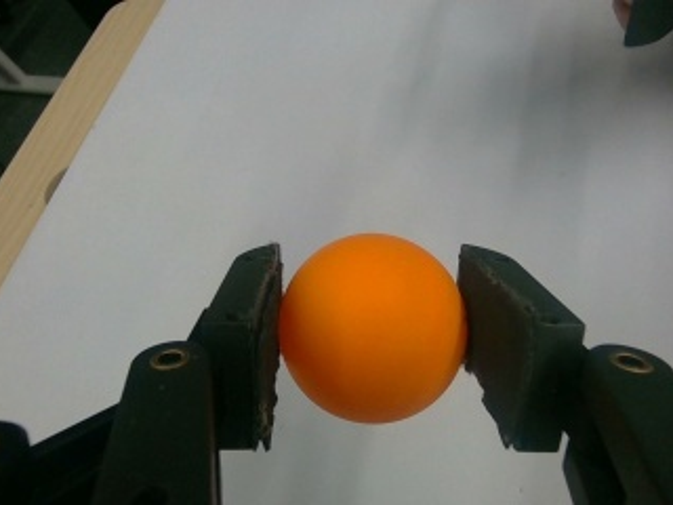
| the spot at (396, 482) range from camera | 9.3 in |
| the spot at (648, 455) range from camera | 1.8 in |
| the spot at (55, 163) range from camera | 16.5 in |
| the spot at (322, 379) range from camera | 3.1 in |
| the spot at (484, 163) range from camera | 12.1 in |
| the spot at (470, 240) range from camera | 11.2 in |
